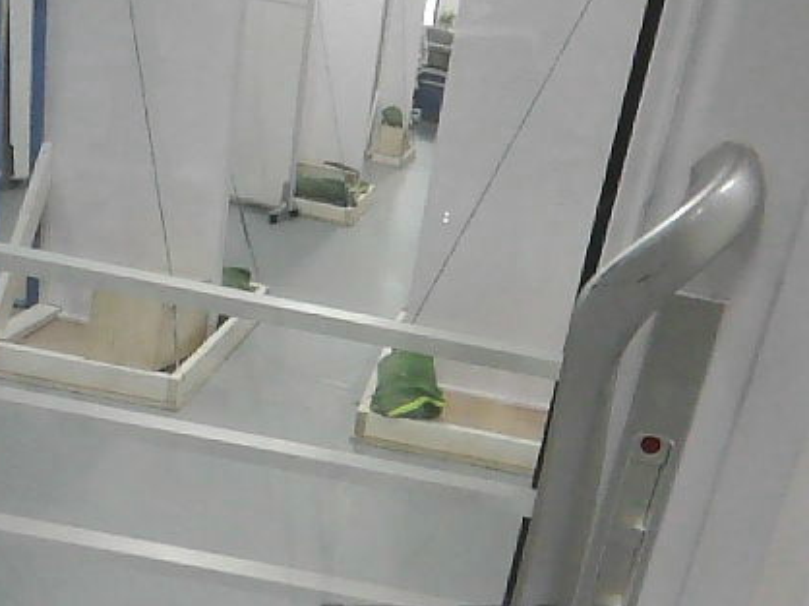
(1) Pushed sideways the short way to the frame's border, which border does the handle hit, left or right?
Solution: right
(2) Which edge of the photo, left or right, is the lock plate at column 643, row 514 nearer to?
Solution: right
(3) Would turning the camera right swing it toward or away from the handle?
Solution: toward
